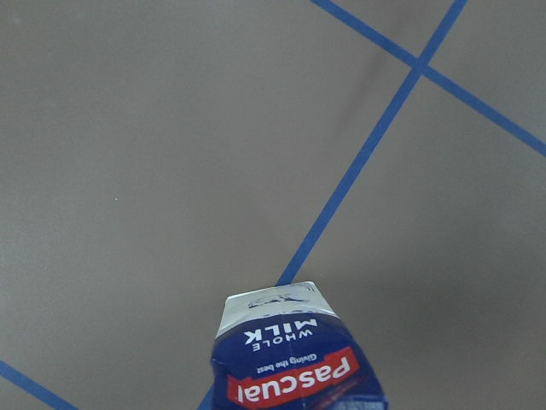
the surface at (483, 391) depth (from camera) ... 33.4 cm.
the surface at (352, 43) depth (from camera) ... 33.5 cm.
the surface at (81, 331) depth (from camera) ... 31.6 cm.
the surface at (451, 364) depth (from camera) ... 33.3 cm.
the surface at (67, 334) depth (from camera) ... 31.5 cm.
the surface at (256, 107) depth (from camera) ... 32.9 cm.
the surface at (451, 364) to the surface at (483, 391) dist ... 3.6 cm.
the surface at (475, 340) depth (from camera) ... 33.5 cm.
